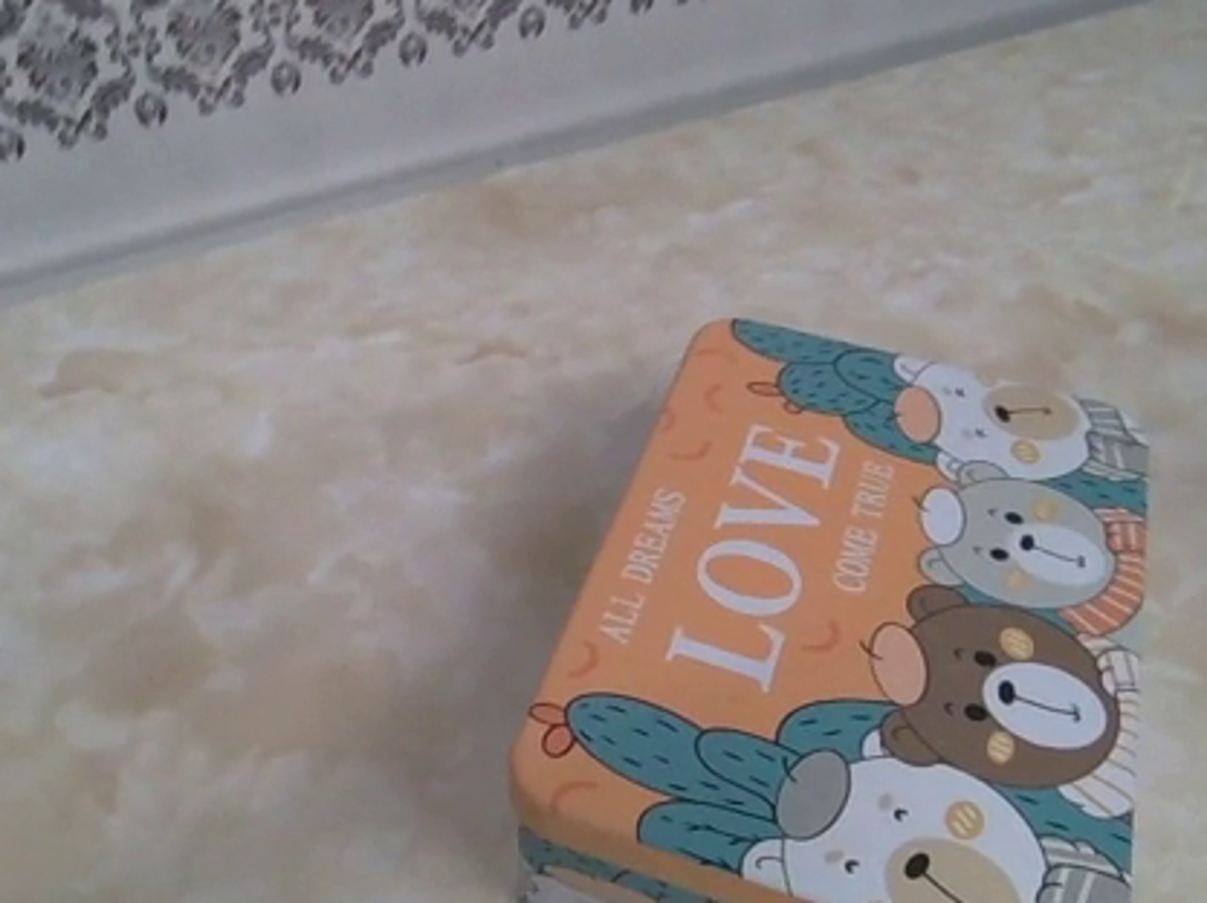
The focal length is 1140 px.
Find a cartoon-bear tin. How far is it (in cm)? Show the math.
Location: (826, 745)
Endpoints: (589, 580), (1132, 780)
Size in the image = √((1132 - 589)² + (780 - 580)²) = 579 px
Physical size ≈ 12.7 cm
Depth = focal length × physical size / size in the image = 1140 × 12.7 / 579 = 25.0 cm
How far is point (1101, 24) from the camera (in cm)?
61.9
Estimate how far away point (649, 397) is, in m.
0.427
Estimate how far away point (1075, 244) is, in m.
0.488
